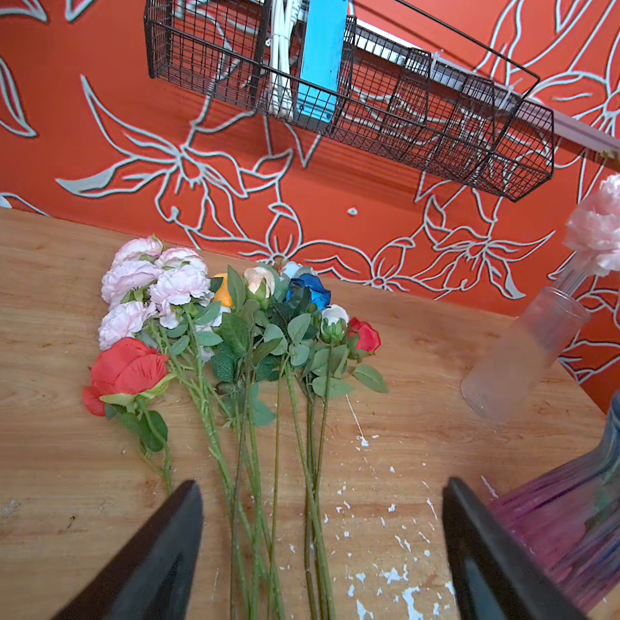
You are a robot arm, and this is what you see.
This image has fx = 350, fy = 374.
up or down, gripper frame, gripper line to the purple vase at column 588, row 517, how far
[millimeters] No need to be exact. 189 millimetres down
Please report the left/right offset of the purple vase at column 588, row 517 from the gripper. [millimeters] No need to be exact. 221 millimetres right
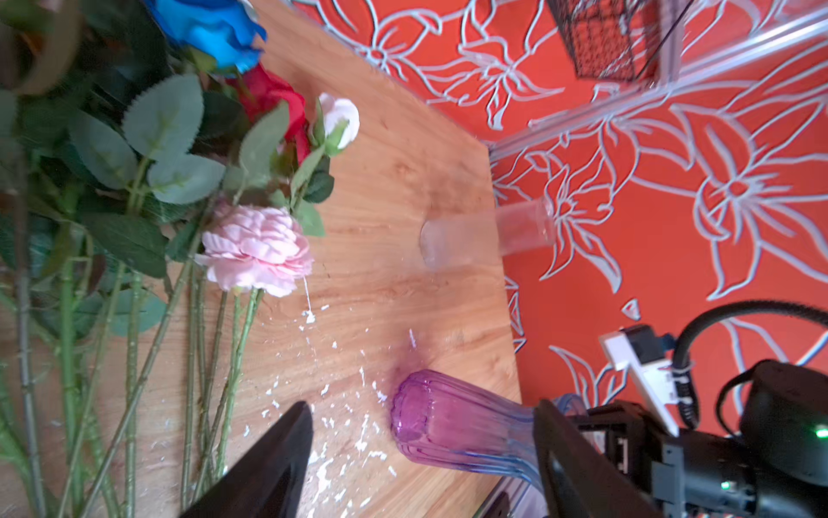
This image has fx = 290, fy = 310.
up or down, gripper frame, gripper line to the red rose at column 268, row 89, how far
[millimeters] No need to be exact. 91 millimetres up
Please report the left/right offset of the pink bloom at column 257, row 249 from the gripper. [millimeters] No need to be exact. 109 millimetres left
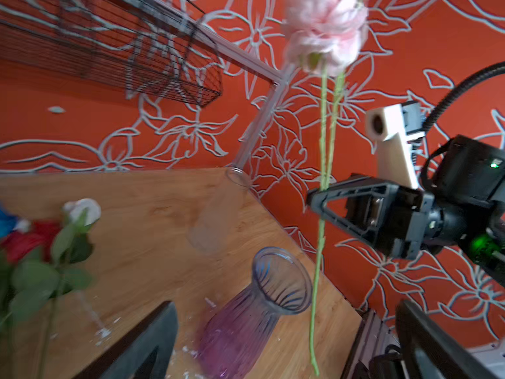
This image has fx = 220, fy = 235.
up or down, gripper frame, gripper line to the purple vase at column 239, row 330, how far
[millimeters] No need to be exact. 237 millimetres down
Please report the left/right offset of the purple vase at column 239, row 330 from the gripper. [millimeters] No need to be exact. 65 millimetres left
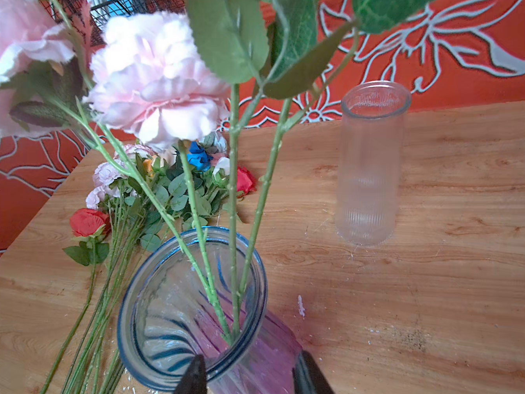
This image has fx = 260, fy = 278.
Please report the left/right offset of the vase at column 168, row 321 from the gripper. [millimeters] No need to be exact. 59 millimetres left
